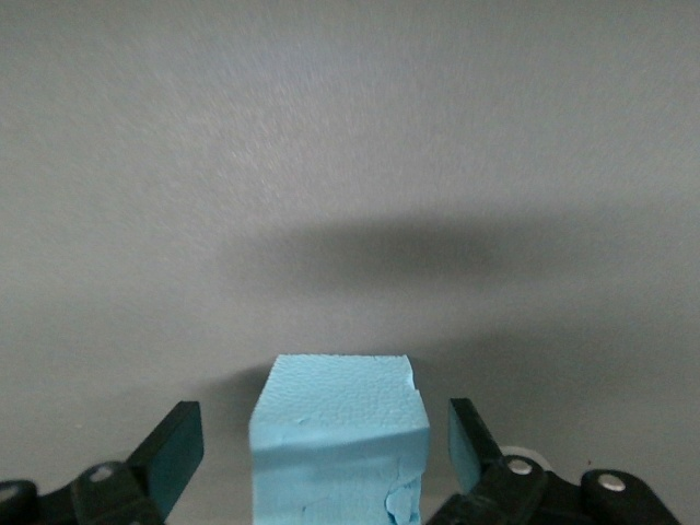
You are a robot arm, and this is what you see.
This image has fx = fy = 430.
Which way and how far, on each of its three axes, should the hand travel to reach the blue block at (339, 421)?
right: 0.6 centimeters, up: 1.5 centimeters, back: 2.7 centimeters
